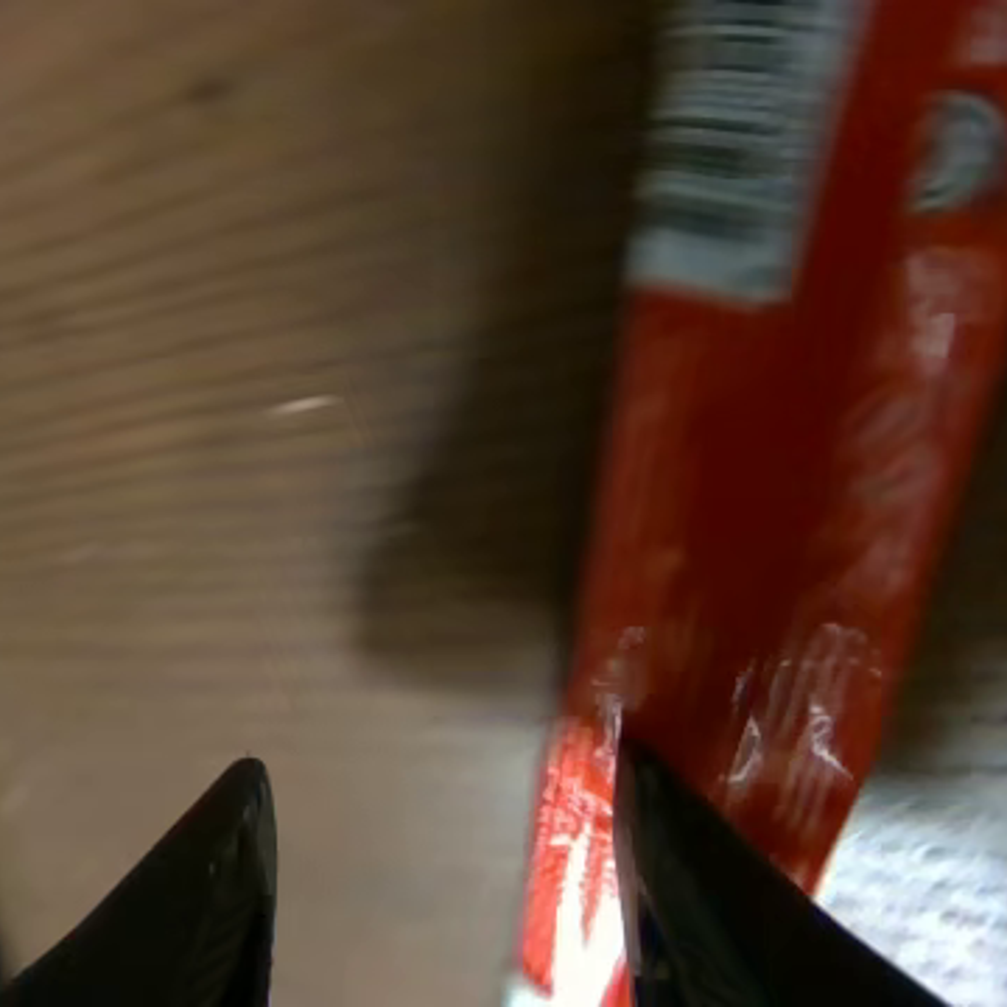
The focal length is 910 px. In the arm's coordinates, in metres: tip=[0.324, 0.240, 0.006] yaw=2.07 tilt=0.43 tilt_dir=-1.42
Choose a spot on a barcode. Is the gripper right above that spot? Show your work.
Barcode: at (753, 51)
Spot straight below the gripper: (478, 754)
Gap right in the image ≈ 0.025 m
Gap up in the image ≈ 0.074 m
Image right, in the arm's axes = (cos(yaw), sin(yaw)) = (cos(2.07), sin(2.07)) = (-0.479, 0.878)
Image up, in the arm's axes = (-sin(yaw), cos(yaw)) = (-0.878, -0.479)
Move = gap right × image right + gap up × image up = 0.025 × (-0.479, 0.878) + 0.074 × (-0.878, -0.479) = (-0.077, -0.013) m
Goal = tip + move = (0.324, 0.240) + (-0.077, -0.013) = (0.247, 0.227) m
Length of the move = √((-0.077)² + (-0.013)²) = 0.078 m
Lined up (within 0.02 m)? 0.078 ≥ 0.02, so no
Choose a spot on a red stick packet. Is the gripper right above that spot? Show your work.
Red stick packet: at (876, 127)
Spot straight below the gripper: (478, 754)
Gap right in the image ≈ 0.035 m
Gap up in the image ≈ 0.069 m
Image right, in the arm's axes = (cos(yaw), sin(yaw)) = (cos(2.07), sin(2.07)) = (-0.479, 0.878)
Image up, in the arm's axes = (-sin(yaw), cos(yaw)) = (-0.878, -0.479)
Move = gap right × image right + gap up × image up = 0.035 × (-0.479, 0.878) + 0.069 × (-0.878, -0.479) = (-0.077, -0.002) m
Goal = tip + move = (0.324, 0.240) + (-0.077, -0.002) = (0.247, 0.238) m
Length of the move = √((-0.077)² + (-0.002)²) = 0.077 m
Lined up (within 0.02 m)? 0.077 ≥ 0.02, so no
